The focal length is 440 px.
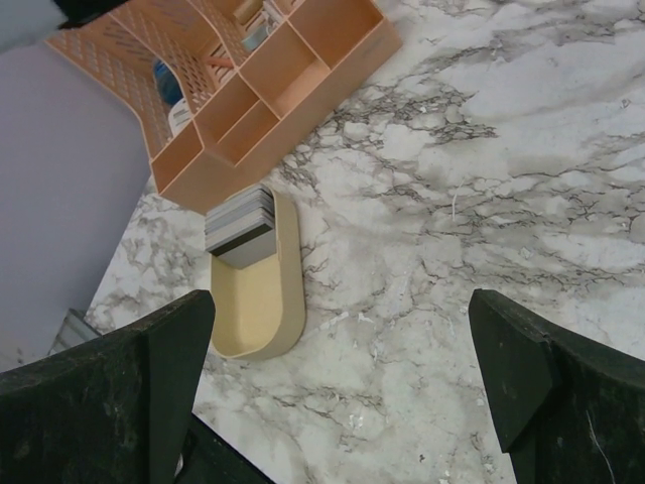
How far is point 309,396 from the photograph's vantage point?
423 mm

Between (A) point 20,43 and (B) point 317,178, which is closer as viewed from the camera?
(A) point 20,43

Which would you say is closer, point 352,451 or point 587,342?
point 587,342

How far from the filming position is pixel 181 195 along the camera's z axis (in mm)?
539

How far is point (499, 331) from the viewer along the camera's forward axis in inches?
4.62

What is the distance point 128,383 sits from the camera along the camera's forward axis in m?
0.097

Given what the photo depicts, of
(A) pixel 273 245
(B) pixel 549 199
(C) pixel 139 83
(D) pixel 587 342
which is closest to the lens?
(D) pixel 587 342

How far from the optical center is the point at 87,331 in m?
0.704

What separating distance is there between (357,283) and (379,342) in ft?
0.210

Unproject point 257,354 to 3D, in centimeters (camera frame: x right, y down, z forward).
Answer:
(-6.3, 11.0, 43.5)

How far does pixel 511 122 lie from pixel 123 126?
609 millimetres

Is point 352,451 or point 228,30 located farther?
point 228,30

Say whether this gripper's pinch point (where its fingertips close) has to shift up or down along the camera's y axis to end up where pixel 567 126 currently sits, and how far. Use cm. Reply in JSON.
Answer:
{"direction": "up", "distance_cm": 11.8}

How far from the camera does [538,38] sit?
0.395m

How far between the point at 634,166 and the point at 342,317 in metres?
0.280

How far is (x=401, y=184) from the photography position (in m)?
0.437

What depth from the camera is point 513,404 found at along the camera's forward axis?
10.7 cm

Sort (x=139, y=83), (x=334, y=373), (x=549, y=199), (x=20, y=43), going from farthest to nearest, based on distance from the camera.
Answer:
(x=139, y=83)
(x=334, y=373)
(x=549, y=199)
(x=20, y=43)

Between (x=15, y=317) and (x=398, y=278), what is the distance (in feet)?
2.026

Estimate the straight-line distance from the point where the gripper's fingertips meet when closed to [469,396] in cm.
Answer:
23.7

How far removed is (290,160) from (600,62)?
0.342 meters

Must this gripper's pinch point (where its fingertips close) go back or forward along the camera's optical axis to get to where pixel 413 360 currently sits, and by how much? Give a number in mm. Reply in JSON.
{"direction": "forward", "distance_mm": 221}

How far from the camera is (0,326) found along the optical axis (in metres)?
0.691

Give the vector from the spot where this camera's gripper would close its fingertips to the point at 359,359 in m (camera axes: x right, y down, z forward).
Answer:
(0.028, 0.089, 0.254)

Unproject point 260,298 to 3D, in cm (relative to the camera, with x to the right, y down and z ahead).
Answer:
(-6.8, 6.4, 49.7)

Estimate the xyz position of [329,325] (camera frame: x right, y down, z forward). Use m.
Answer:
(0.008, 0.083, 0.436)

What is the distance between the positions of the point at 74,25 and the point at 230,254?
29.9cm
